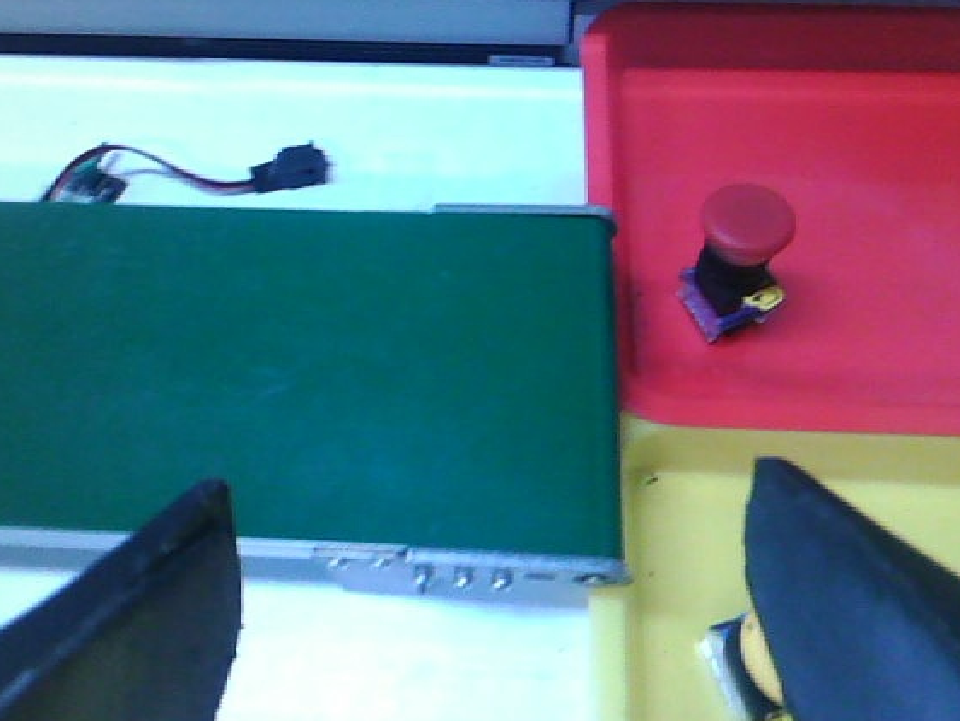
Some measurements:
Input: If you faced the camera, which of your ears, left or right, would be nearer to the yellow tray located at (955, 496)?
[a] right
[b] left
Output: b
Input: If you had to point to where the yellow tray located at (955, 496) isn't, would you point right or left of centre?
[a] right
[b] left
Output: b
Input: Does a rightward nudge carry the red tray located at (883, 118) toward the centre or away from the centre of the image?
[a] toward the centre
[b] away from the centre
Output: b
